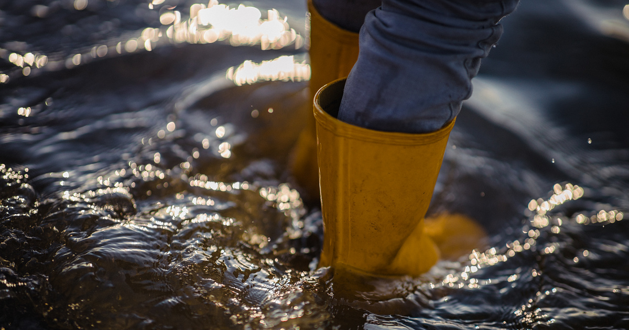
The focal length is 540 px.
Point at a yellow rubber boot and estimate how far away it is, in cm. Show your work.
Location: (374, 192)
Opposite edges: (342, 79), (395, 273)
Apparent size = √((395 − 342)² + (273 − 79)²) = 201 px
True size ≈ 22.0 cm
Depth = focal length × true size ÷ apparent size = 540 × 22.0 ÷ 201 = 59.1 cm
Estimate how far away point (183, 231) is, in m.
0.65
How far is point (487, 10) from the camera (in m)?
0.53
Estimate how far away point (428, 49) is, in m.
0.53
